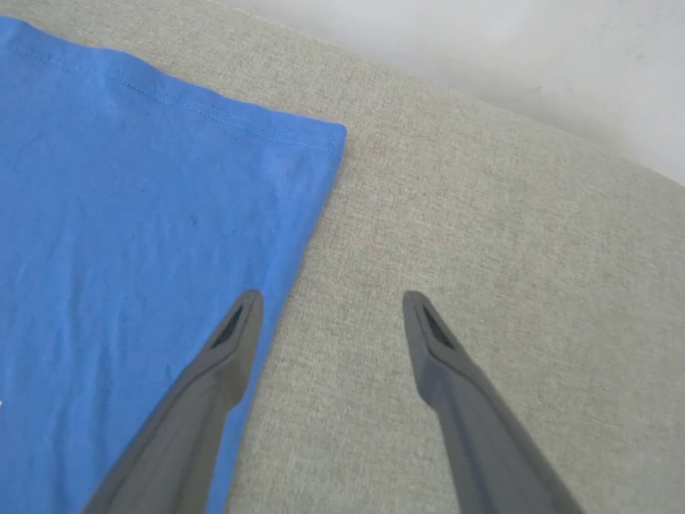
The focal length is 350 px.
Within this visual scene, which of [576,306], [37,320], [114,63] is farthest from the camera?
[114,63]

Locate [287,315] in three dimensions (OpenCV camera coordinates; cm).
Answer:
(-2.5, 2.7, 15.8)

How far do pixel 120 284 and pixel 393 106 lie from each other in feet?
0.553

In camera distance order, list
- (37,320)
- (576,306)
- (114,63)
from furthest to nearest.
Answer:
(114,63) > (576,306) > (37,320)

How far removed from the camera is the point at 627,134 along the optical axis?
1.101ft

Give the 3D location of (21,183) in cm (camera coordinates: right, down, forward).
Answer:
(-15.9, -3.7, 16.9)

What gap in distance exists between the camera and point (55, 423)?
5.38 inches

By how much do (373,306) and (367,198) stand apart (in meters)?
0.056

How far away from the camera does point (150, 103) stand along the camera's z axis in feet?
0.623

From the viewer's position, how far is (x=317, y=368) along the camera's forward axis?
15.2 centimetres

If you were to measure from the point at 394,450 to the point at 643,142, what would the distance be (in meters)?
0.380

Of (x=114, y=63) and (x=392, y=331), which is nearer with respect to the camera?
(x=392, y=331)

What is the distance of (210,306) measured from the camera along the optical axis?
0.513 feet

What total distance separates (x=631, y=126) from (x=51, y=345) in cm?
46.2

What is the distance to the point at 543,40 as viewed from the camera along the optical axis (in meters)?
0.288

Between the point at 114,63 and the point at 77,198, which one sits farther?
the point at 114,63

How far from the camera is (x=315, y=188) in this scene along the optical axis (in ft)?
0.589

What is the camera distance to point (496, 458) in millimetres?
61

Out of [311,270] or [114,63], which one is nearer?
[311,270]

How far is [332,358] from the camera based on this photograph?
0.154 meters

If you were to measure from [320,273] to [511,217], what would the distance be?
103mm

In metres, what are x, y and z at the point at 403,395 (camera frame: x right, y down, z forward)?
(0.027, 0.061, 0.151)

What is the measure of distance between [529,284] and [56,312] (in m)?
0.222
